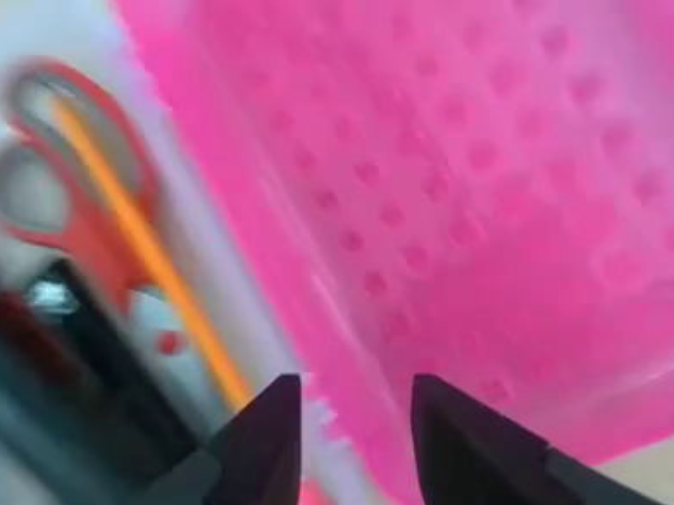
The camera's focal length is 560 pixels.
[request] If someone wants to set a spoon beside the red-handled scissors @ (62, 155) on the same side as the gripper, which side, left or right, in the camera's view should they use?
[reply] right
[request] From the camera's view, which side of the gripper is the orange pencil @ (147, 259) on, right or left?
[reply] left
